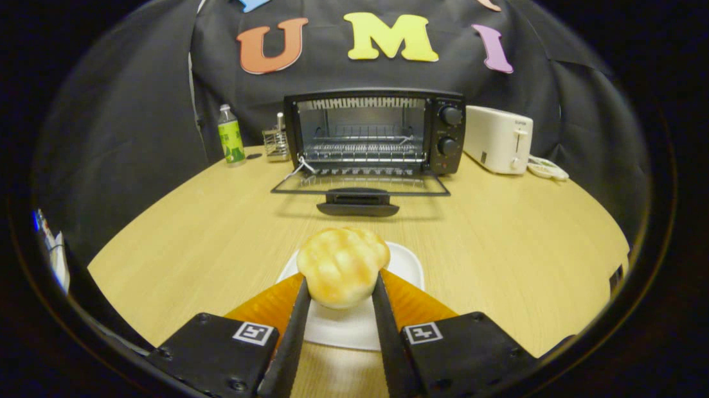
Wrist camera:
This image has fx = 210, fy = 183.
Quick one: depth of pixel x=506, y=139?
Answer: 35 centimeters
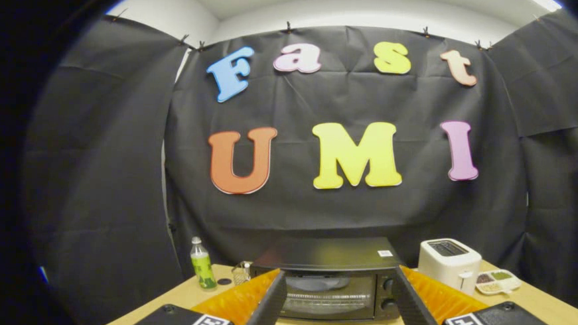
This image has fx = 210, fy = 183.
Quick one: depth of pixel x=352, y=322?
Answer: 33 centimeters
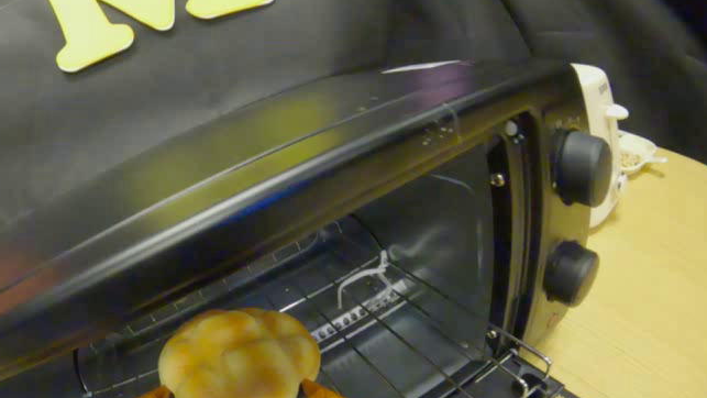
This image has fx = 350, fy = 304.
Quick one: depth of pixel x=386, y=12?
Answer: 58 centimeters
